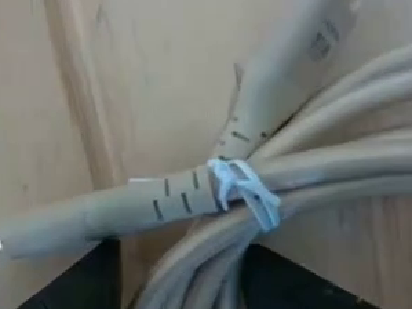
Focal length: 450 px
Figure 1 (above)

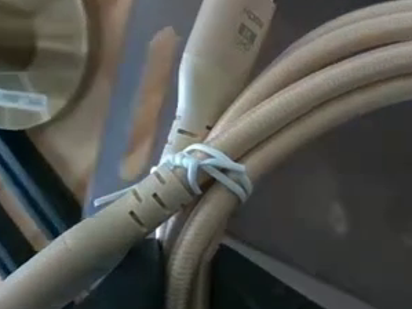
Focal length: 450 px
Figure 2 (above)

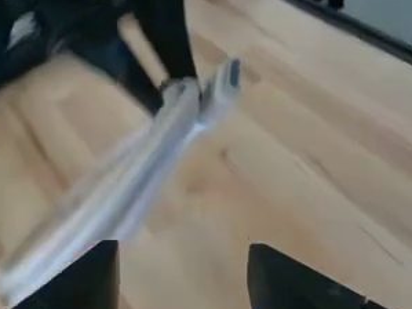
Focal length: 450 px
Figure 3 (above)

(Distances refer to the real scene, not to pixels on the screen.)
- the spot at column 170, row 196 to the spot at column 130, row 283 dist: 8.2 centimetres
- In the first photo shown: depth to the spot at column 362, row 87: 10.8 centimetres
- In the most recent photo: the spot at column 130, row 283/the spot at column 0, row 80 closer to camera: the spot at column 130, row 283
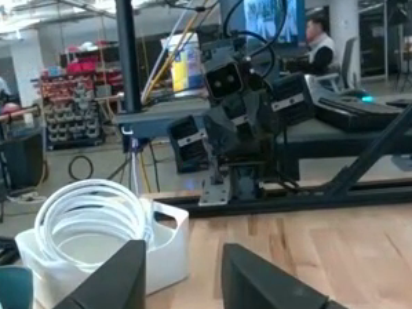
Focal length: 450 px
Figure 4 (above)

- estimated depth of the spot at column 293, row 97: 60.2 centimetres
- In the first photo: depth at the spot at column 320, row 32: 10.5 centimetres
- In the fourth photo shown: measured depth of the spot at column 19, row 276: 43.5 centimetres
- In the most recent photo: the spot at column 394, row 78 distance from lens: 475.3 centimetres
